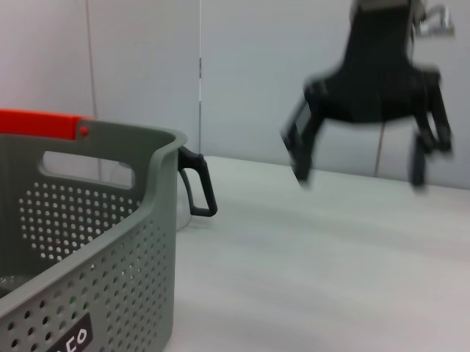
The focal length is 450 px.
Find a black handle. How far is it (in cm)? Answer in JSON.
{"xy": [188, 159], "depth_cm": 60.4}
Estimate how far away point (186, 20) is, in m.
0.86
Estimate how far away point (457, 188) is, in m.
0.85
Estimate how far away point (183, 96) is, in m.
0.90
